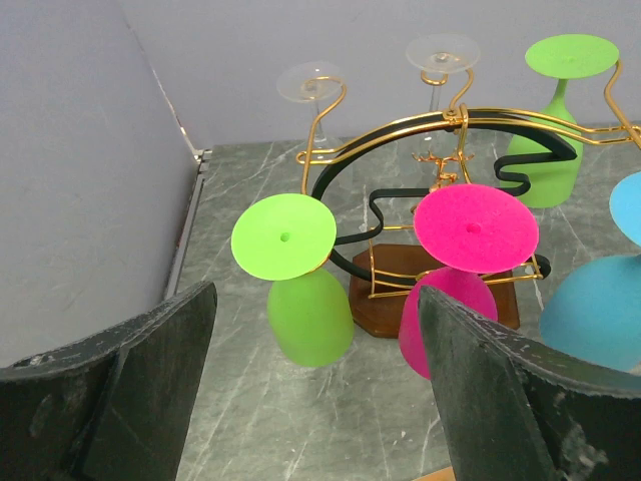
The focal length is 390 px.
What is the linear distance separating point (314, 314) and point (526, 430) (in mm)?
267

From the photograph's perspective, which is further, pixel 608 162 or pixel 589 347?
pixel 608 162

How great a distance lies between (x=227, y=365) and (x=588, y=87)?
2.276ft

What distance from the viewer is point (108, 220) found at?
18.96 inches

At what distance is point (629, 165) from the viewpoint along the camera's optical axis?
0.615 m

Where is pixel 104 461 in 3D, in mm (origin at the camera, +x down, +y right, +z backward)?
(43, -43, -77)

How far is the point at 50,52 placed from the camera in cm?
39.9

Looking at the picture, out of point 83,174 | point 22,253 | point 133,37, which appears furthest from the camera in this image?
point 133,37

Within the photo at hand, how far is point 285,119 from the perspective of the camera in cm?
69.0

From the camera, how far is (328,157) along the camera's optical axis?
1.192ft

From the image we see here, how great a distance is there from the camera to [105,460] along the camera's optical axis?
77 mm

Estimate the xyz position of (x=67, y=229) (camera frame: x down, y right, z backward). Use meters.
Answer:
(-0.014, -0.267, -0.411)

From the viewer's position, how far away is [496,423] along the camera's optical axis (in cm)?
8.4

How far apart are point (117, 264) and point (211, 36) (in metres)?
0.347

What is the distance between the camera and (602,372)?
7.2 cm

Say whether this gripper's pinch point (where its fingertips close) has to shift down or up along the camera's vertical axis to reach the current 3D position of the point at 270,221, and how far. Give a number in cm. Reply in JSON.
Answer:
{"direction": "up", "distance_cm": 3.4}

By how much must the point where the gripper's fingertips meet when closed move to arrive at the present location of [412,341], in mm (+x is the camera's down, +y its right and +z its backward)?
(65, 78, -187)

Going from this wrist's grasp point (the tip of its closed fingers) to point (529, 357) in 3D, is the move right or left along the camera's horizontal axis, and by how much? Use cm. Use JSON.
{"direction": "right", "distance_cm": 4.3}

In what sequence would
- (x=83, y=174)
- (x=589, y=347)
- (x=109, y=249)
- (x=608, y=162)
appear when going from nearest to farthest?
1. (x=589, y=347)
2. (x=83, y=174)
3. (x=109, y=249)
4. (x=608, y=162)

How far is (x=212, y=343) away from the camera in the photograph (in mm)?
524

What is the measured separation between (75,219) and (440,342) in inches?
17.03

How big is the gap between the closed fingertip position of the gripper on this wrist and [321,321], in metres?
0.198

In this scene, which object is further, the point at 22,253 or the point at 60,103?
the point at 60,103

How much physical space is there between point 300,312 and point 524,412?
0.872 ft

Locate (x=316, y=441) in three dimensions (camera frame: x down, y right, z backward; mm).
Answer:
(227, -3, -446)

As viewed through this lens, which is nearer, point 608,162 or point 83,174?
point 83,174

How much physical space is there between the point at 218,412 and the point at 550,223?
0.527 meters
